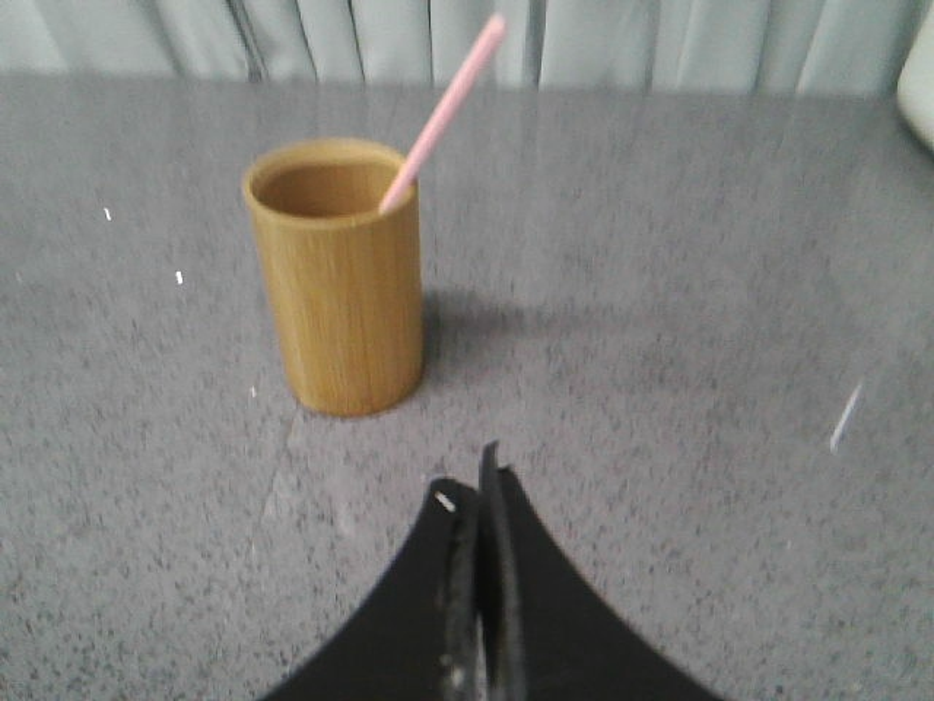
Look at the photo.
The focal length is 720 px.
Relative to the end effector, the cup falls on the left.
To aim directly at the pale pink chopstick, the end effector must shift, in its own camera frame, up.
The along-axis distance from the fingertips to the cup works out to 220 mm.
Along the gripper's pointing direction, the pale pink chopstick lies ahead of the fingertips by 214 mm.
